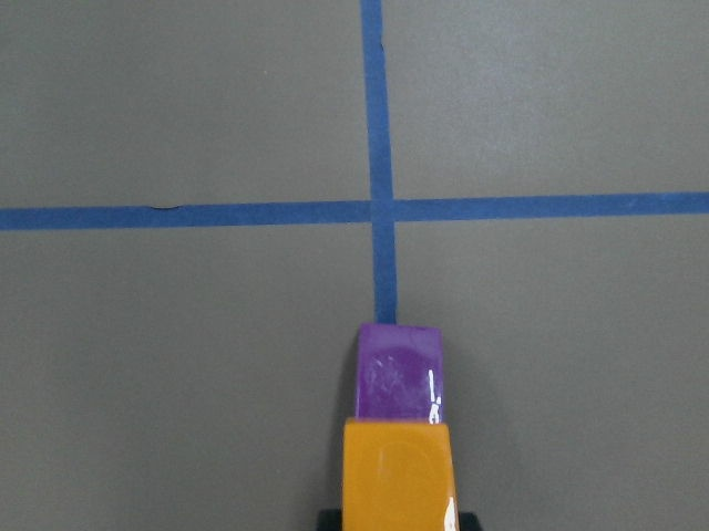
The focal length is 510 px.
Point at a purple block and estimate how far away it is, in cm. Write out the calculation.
Pixel: (399, 371)
Endpoints: (357, 371), (442, 374)
Apparent size = sqrt((442 - 357)^2 + (374 - 371)^2) = 85 px
Actual size: about 3.0 cm
Depth = focal length * actual size / apparent size = 510 * 3.0 / 85 = 18.0 cm
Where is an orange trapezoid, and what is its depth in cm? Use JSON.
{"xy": [399, 471], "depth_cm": 14.8}
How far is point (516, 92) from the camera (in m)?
0.232
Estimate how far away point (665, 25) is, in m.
0.238
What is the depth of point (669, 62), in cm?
23.4
